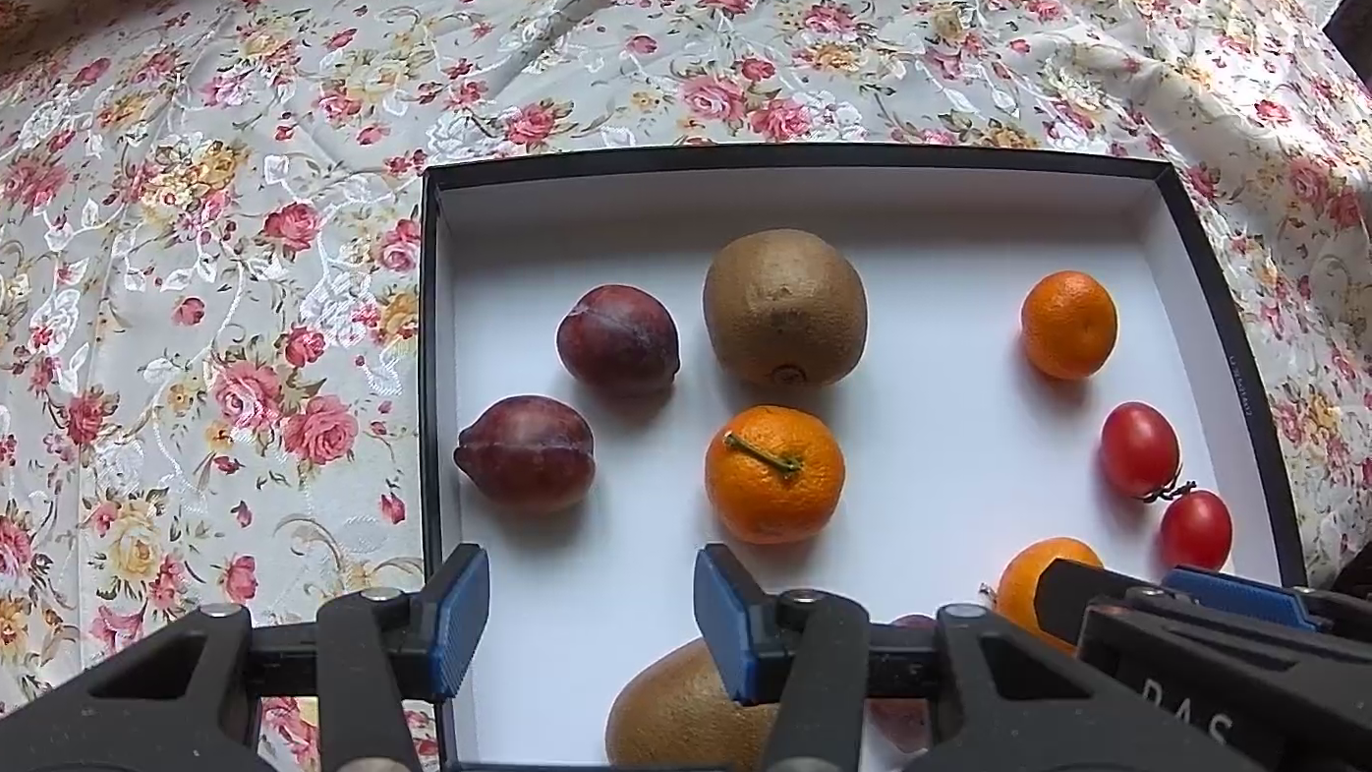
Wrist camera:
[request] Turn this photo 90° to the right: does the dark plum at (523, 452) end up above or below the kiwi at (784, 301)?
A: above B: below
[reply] A
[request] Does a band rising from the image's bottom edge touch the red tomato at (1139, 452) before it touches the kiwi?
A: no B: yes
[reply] B
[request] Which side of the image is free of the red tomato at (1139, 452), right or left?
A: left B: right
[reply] A
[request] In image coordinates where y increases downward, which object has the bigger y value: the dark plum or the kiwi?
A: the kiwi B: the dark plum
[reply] B
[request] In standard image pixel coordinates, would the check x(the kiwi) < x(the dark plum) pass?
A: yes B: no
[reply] B
